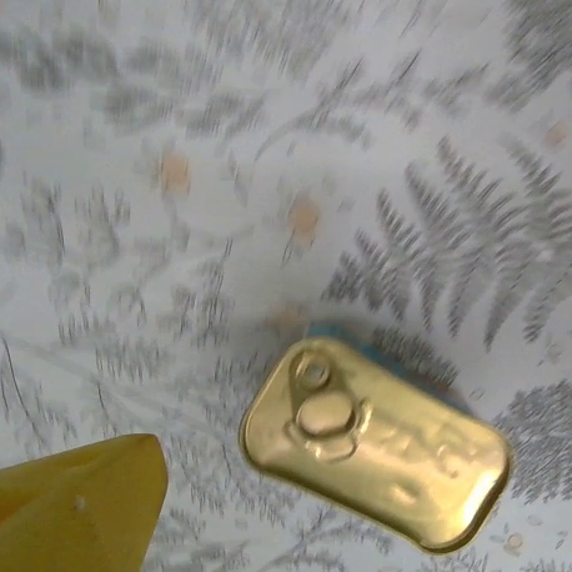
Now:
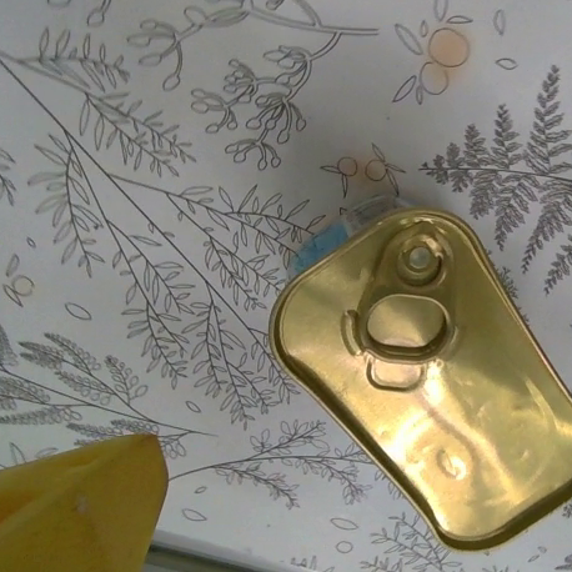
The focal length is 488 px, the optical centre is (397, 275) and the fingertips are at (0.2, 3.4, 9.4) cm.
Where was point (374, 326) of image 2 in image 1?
[306, 425]
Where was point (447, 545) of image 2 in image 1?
[435, 554]
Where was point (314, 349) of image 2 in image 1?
[277, 453]
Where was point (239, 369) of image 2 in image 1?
[260, 485]
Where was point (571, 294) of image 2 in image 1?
[474, 331]
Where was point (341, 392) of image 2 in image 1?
[311, 475]
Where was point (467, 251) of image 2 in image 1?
[342, 355]
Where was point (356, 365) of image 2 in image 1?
[309, 454]
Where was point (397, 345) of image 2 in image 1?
[328, 431]
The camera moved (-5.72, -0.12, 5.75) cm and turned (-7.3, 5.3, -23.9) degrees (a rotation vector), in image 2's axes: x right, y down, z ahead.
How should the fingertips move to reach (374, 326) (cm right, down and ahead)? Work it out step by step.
In image 1: (306, 425)
Lens distortion: small
Corrected for the turn = (306, 425) rotated by (7.3, -5.3, 23.9) degrees = (222, 305)
Disparity in x = 222 - 374 = -152 px
Pixels from centre = 222 - 397 = -175 px
Depth = (focal length * move right - pixels from centre * move ahead) / disparity = (488 * (-5.72) - (-175) * 5.75) / (-152) = (-2791.36 - (-1006.25)) / (-152) = -1785.11 / (-152) = 11.7 cm
Right of the camera = (x - centre x) * depth / focal length = (374 - 397) * 11.7 / 488 = -0.6 cm
Down from the camera = (y - centre y) * depth / focal length = (326 - 275) * 11.7 / 488 = 1.2 cm
From the fingertips = (right, down, depth) - fingertips = (-0.6, 1.2, 11.7) - (0.2, 3.4, 9.4) = (-0.8, -2.2, 2.3) cm
Would closing now pinch that exact spot? no
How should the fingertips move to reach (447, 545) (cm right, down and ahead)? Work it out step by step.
In image 1: (435, 554)
Lens distortion: small
Corrected for the turn = (435, 554) rotated by (7.3, -5.3, 23.9) degrees = (292, 463)
Disparity in x = 292 - 447 = -155 px
Pixels from centre = 292 - 397 = -105 px
Depth = (focal length * move right - pixels from centre * move ahead) / disparity = (488 * (-5.72) - (-105) * 5.75) / (-155) = (-2791.36 - (-603.75)) / (-155) = -2187.61 / (-155) = 14.1 cm
Right of the camera = (x - centre x) * depth / focal length = (447 - 397) * 14.1 / 488 = 1.4 cm
Down from the camera = (y - centre y) * depth / focal length = (545 - 275) * 14.1 / 488 = 7.8 cm
From the fingertips = (right, down, depth) - fingertips = (1.4, 7.8, 14.1) - (0.2, 3.4, 9.4) = (1.2, 4.4, 4.7) cm
Would closing now pinch that exact spot? no
